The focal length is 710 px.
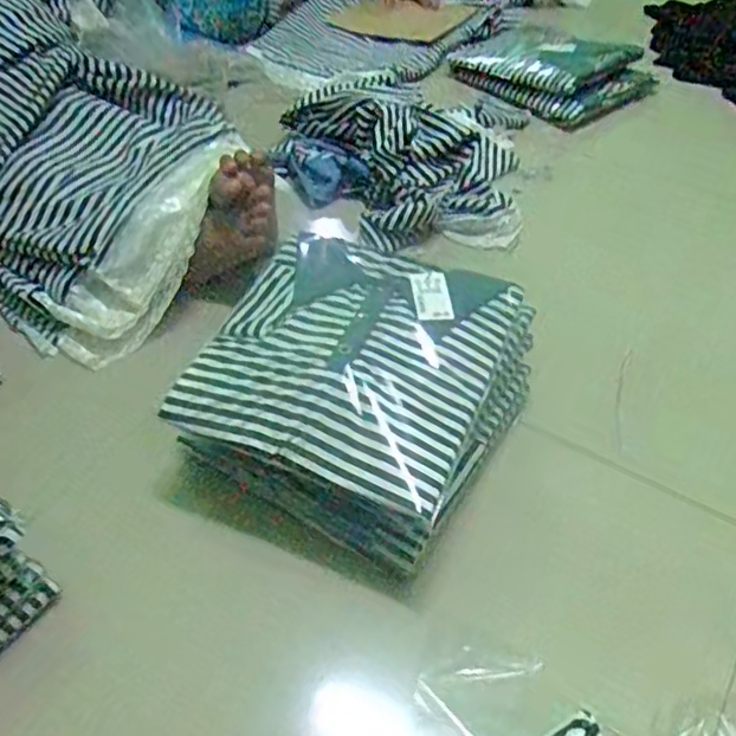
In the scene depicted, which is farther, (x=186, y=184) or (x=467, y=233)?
(x=467, y=233)

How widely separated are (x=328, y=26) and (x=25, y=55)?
0.735 metres

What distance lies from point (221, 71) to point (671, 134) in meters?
0.810

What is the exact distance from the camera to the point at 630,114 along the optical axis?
128.6 centimetres

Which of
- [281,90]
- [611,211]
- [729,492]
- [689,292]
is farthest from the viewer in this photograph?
[281,90]

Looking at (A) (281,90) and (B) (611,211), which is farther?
(A) (281,90)

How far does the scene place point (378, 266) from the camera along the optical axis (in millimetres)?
737

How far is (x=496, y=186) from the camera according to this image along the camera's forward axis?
41.89 inches

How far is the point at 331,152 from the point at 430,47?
1.664 feet

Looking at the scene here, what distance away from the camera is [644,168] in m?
1.173

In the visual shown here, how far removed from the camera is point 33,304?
86.8 centimetres

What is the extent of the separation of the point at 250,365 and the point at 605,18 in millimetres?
1344

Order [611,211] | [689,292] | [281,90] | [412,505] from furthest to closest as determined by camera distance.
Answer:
[281,90], [611,211], [689,292], [412,505]

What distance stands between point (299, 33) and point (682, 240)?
88.7 centimetres

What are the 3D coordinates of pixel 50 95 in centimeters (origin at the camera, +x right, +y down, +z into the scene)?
(-42.5, -36.5, 94.9)

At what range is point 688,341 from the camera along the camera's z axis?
0.873 meters

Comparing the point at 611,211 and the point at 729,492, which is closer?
the point at 729,492

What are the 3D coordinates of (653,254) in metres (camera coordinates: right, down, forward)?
(0.406, -0.160, 1.007)

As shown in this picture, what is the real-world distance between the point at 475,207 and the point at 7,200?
24.51 inches

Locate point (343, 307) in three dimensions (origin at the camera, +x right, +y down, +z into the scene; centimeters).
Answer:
(-2.4, -6.0, 70.4)

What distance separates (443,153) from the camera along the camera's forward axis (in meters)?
1.026

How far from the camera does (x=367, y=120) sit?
1050 millimetres

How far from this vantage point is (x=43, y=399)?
0.825 meters
